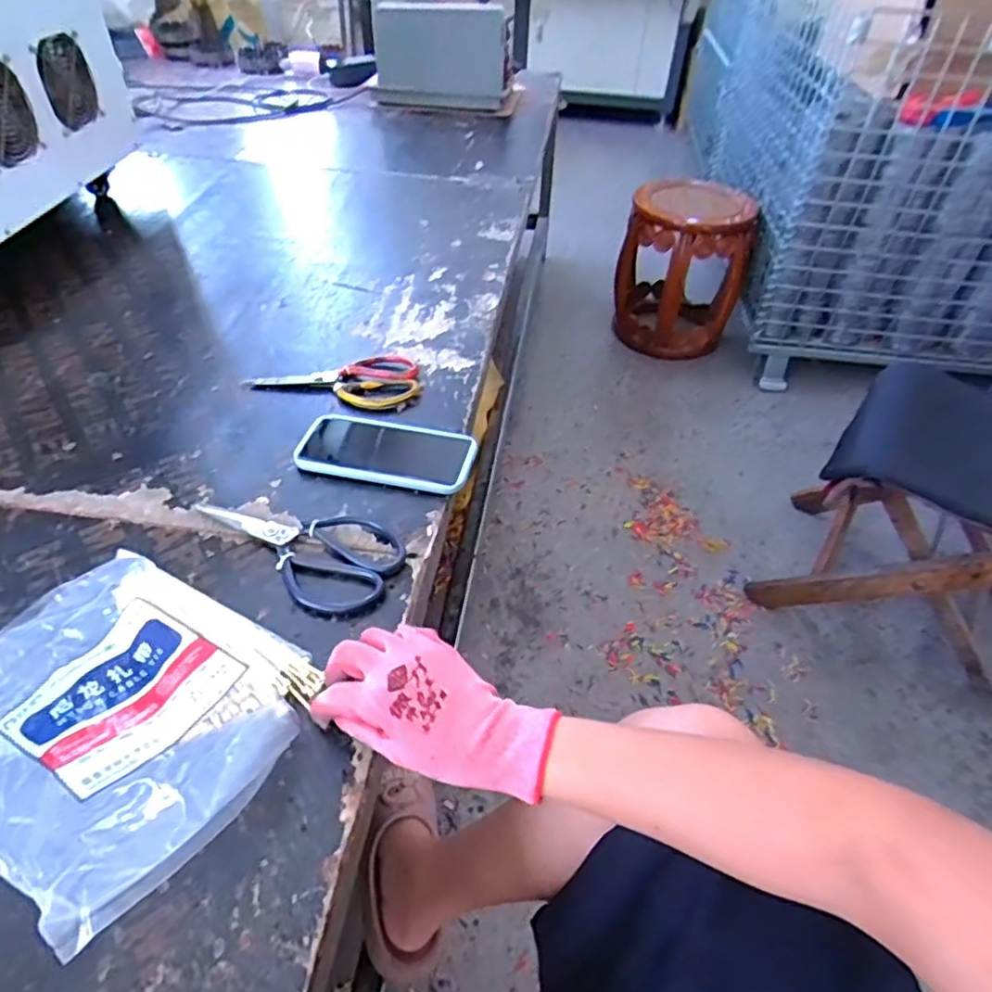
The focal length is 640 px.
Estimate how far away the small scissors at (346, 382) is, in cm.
73.1
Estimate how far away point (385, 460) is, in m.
0.629
